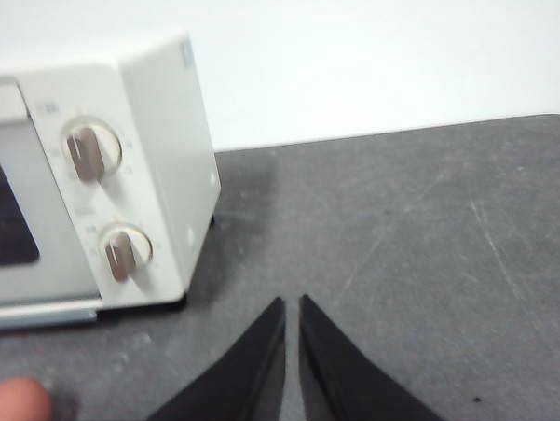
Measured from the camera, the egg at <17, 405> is 24.8 centimeters away.
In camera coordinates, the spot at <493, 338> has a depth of 29.0 centimeters.
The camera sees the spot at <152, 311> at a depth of 36.3 centimeters.
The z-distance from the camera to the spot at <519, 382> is 25.8 centimeters.
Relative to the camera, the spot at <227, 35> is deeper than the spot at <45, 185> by 35.3 centimeters.
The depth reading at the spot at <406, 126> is 70.4 centimeters.
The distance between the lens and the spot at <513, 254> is 37.2 centimeters.
